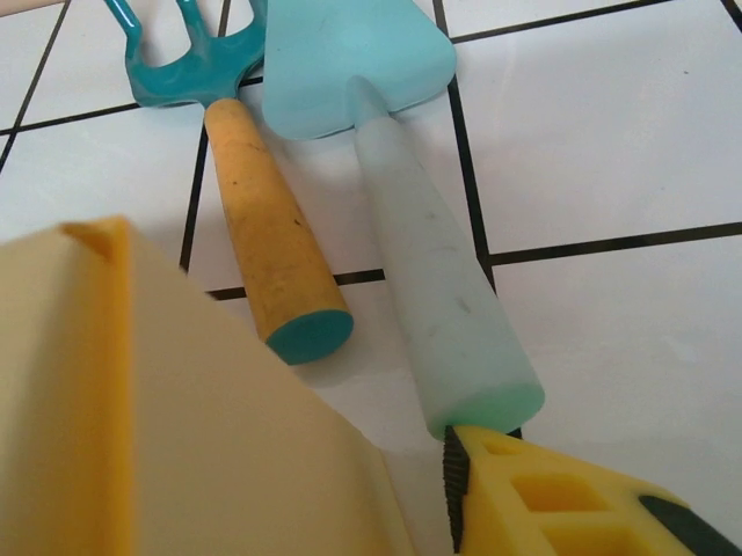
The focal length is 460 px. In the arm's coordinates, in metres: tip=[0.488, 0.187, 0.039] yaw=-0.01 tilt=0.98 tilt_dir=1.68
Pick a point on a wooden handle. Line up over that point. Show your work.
Wooden handle: at (297, 304)
Going straight down, the gripper lands at: (400, 467)
Offset right in the image ≈ -0.020 m
Offset up in the image ≈ 0.036 m
Image right, in the arm's axes = (cos(yaw), sin(yaw)) = (cos(-0.01), sin(-0.01)) = (1.000, -0.010)
Image up, in the arm's axes = (-sin(yaw), cos(yaw)) = (0.010, 1.000)
Move = offset right × image right + offset up × image up = -0.020 × (1.000, -0.010) + 0.036 × (0.010, 1.000) = (-0.020, 0.036) m
New position = tip + move = (0.488, 0.187) + (-0.020, 0.036) = (0.468, 0.223) m
Distance to move = √((-0.020)² + 0.036²) = 0.041 m
Lined up already (within 0.02 m)? 0.041 ≥ 0.02, so no
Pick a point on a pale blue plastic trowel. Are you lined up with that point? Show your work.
Pale blue plastic trowel: at (349, 63)
Going straight down, the gripper lands at: (400, 467)
Offset right in the image ≈ -0.009 m
Offset up in the image ≈ 0.139 m
Image right, in the arm's axes = (cos(yaw), sin(yaw)) = (cos(-0.01), sin(-0.01)) = (1.000, -0.010)
Image up, in the arm's axes = (-sin(yaw), cos(yaw)) = (0.010, 1.000)
Move = offset right × image right + offset up × image up = -0.009 × (1.000, -0.010) + 0.139 × (0.010, 1.000) = (-0.008, 0.139) m
New position = tip + move = (0.488, 0.187) + (-0.008, 0.139) = (0.480, 0.326) m
Distance to move = √((-0.008)² + 0.139²) = 0.139 m
Lined up (within 0.02 m)? 0.139 ≥ 0.02, so no
